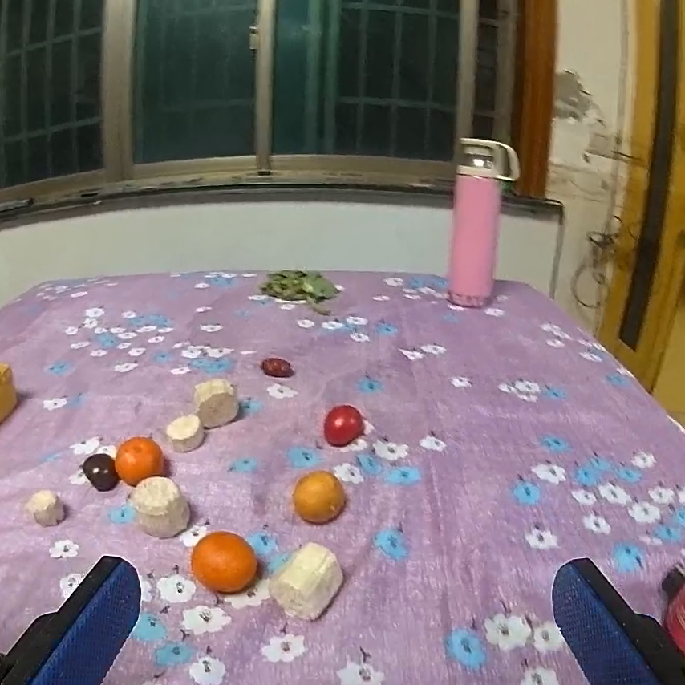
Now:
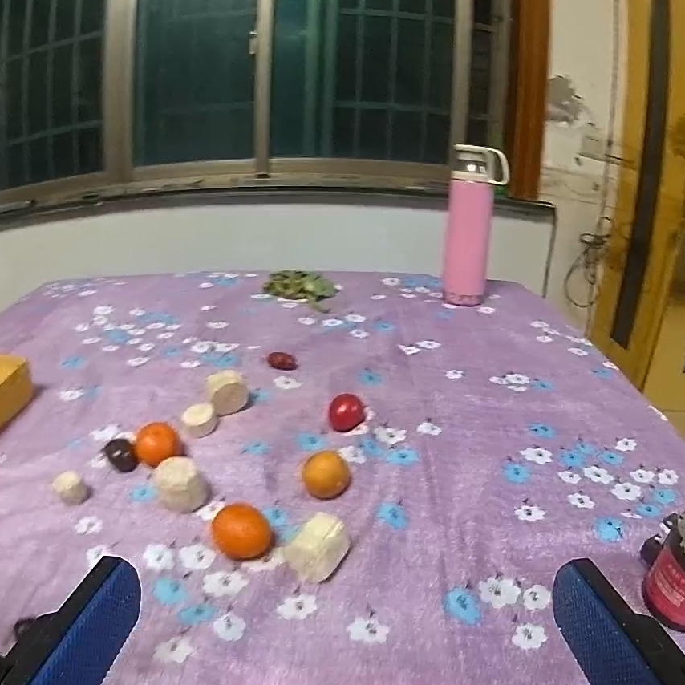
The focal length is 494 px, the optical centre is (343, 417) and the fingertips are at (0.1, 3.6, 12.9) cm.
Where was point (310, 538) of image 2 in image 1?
[299, 573]
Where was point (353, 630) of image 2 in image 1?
[344, 677]
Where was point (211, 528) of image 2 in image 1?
[192, 556]
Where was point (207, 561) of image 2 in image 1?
[187, 594]
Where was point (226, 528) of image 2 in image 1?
[208, 558]
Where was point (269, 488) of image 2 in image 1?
[257, 511]
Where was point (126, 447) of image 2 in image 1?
[106, 463]
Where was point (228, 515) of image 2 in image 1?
[210, 542]
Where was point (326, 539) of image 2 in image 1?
[316, 574]
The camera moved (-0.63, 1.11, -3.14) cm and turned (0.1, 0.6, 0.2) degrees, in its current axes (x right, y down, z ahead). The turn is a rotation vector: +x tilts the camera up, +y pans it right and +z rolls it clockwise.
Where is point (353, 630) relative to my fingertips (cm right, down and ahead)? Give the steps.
Same point in image 1: (344, 677)
Lens distortion: too large to triangulate
Estimated depth ~ 23.9 cm
Right of the camera ~ 0.5 cm
Down from the camera ~ 11.1 cm
Offset = (right, down, depth) - fingertips = (0.5, 11.1, 23.9) - (0.1, 3.6, 12.9) = (0.4, 7.5, 11.0) cm
Between the fingers? no
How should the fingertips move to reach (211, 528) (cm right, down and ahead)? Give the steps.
Same point in image 1: (192, 556)
Lens distortion: too large to triangulate
Estimated depth ~ 27.4 cm
Right of the camera ~ -7.7 cm
Down from the camera ~ 6.4 cm
Offset = (right, down, depth) - fingertips = (-7.7, 6.4, 27.4) - (0.1, 3.6, 12.9) = (-7.8, 2.8, 14.5) cm
Between the fingers? no
